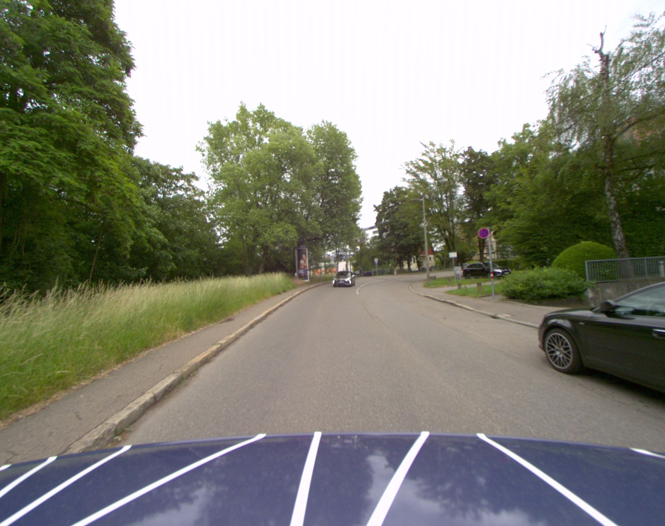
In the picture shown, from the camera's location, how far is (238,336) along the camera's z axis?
7.60m

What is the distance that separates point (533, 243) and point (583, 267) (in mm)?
3524

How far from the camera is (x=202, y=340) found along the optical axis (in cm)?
754

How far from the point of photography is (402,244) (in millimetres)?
60142

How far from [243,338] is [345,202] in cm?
2853

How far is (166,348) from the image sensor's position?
22.3 feet

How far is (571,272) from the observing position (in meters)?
12.5

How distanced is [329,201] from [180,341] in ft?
99.1

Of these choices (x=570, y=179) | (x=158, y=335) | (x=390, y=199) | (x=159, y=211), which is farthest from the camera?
(x=390, y=199)

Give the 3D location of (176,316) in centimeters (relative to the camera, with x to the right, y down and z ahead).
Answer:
(-455, 154, 897)

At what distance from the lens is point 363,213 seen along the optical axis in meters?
37.3

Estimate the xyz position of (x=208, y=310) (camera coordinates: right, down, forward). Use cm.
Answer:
(-371, 141, 926)

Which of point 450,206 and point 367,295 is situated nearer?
point 367,295

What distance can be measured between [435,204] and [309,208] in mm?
14898

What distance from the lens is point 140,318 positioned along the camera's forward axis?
6857mm

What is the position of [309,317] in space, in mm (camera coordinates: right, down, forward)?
(-861, 1974, 11357)

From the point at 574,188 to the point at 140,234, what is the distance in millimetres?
22915

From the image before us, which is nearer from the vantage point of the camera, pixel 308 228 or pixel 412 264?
pixel 308 228

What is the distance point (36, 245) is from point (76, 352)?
7784mm

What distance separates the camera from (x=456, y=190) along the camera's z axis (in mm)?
36394

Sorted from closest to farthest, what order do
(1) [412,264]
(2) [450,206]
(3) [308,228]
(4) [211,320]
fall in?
(4) [211,320] < (3) [308,228] < (2) [450,206] < (1) [412,264]

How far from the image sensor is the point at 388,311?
475 inches

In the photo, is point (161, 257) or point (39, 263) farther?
point (161, 257)
